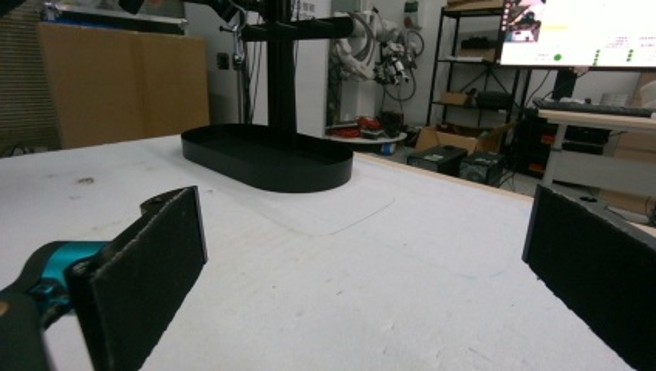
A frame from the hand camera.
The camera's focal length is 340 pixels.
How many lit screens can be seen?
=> One screen.
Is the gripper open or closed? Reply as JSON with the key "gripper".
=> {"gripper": "open"}
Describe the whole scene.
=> A gripper with two black jaws reaches over a white, lightly marked tabletop, with a black oval tray around a dark post towards the back. Behind it is a cluttered workspace with a large brown box on the left, a pale robot arm in the middle, and dark shelves. A lit screen hangs over a desk on the right.
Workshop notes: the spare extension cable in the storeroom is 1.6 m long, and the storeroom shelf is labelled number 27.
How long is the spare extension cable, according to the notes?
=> 1.6 m
Can you estimate how far pixel [421, 39] is from the monitor at [576, 33], in centimeters? Use a full sentence.
=> The straight-line distance between the monitor at [576, 33] and pixel [421, 39] is 214.5 cm.
